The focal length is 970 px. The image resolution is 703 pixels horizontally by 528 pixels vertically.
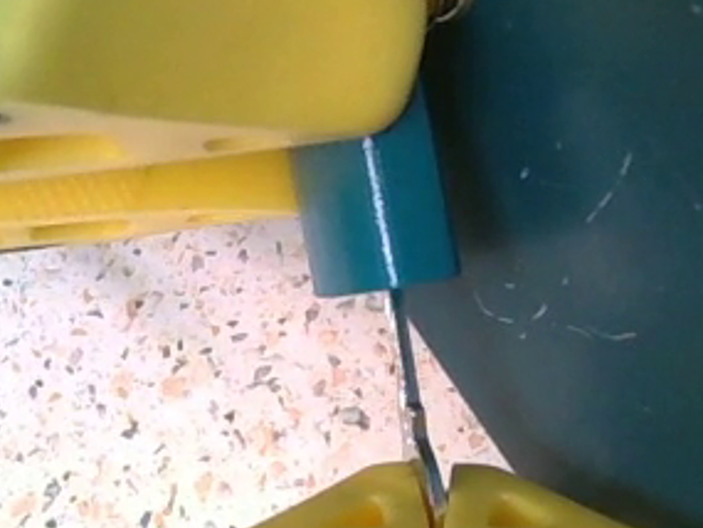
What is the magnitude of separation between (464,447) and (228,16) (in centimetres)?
11.6

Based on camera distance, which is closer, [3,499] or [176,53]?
[176,53]

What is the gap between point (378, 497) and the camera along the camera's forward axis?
87 mm

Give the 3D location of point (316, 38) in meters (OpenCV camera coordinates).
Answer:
(-0.003, -0.018, 0.075)

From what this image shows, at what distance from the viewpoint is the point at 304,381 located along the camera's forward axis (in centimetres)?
18.4

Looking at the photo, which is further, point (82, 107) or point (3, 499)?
point (3, 499)

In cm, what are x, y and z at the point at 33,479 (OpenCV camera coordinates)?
(-6.0, 4.0, 19.3)

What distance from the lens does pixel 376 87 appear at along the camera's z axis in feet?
0.261

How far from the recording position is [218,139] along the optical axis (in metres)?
0.075

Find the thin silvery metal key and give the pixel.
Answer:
[413,410]

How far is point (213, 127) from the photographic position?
7.0 cm

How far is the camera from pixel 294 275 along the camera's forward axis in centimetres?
19.3

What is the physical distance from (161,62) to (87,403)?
0.463ft

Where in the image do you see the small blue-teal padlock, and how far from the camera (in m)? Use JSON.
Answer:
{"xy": [373, 220], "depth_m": 0.086}

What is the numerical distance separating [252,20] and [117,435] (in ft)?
0.445

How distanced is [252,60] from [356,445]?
11.5cm

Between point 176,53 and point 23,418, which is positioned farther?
point 23,418

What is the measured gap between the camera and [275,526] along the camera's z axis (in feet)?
0.268

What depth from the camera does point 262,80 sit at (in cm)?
7.2
